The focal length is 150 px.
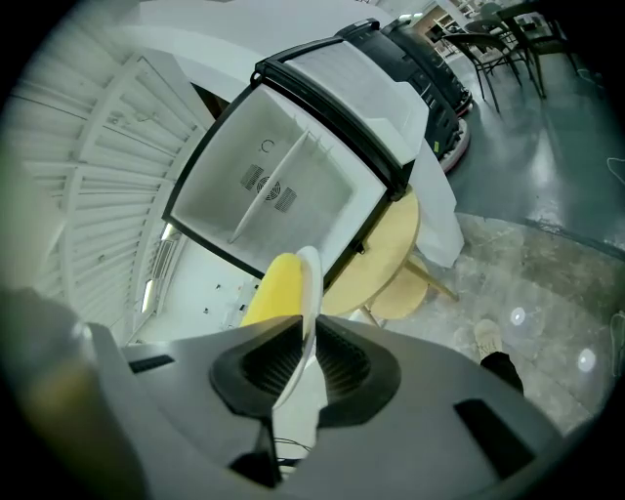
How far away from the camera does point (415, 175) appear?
1.502 ft

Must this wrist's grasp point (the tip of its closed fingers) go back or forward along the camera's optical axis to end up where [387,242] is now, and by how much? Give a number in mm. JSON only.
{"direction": "forward", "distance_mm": 235}

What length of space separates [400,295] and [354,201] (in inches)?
20.31

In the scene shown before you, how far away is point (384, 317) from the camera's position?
650 millimetres

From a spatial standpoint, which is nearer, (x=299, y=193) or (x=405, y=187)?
(x=405, y=187)

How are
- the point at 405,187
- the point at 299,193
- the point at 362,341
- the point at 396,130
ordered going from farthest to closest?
the point at 299,193
the point at 405,187
the point at 396,130
the point at 362,341

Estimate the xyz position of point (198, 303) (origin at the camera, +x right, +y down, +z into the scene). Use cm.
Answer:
(-332.3, 166.6, 354.7)

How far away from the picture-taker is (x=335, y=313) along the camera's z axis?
0.352 metres

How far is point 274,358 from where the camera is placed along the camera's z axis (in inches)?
2.88

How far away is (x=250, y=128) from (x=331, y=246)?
1.354ft

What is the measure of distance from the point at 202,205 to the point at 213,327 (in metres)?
5.122

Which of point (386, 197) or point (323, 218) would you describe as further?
point (323, 218)

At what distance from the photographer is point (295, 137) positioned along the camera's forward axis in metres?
0.383

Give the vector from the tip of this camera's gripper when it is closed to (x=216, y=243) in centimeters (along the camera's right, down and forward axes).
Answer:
(-22.2, -6.0, 21.1)

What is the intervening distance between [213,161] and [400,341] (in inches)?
17.31

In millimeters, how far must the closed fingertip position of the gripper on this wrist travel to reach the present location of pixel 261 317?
40

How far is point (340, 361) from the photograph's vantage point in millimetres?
76

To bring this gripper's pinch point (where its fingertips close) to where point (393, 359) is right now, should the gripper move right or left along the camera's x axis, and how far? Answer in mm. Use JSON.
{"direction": "right", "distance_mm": 41}

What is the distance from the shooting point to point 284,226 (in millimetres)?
510

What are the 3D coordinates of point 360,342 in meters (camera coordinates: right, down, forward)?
(0.025, 0.049, 0.066)

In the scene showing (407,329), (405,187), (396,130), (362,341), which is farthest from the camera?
(407,329)

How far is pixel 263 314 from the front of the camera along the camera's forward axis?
12.0 cm

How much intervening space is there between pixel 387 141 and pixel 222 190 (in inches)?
17.37

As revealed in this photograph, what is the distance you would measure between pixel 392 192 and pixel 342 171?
16.4 centimetres

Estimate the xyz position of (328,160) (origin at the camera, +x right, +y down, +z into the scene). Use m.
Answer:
(0.051, -0.264, 0.414)

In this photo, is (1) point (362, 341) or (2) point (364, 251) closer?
(1) point (362, 341)

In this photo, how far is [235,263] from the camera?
0.339 m
